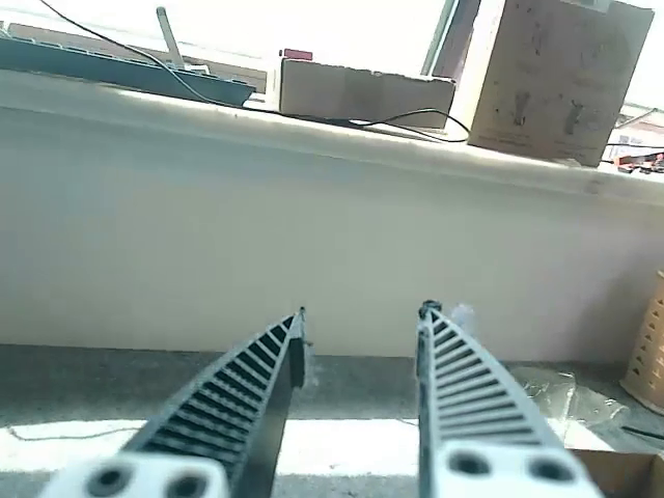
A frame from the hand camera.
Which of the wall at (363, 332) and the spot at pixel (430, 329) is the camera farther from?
wall at (363, 332)
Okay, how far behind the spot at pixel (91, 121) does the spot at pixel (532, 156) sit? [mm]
117
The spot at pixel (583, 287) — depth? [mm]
613
